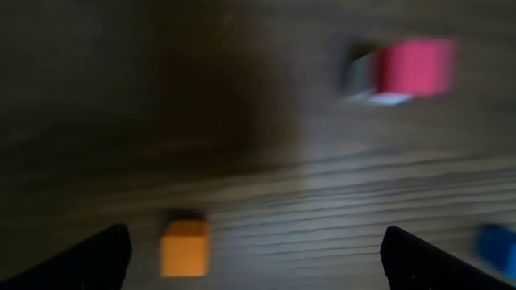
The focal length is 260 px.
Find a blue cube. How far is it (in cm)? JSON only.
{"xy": [496, 245], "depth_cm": 19.0}
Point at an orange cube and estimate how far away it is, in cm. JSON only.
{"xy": [185, 245], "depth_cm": 15.9}
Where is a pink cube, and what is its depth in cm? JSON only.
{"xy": [414, 67], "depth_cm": 13.1}
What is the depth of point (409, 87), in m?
0.13
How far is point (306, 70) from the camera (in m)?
0.18
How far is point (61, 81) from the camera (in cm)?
16.7
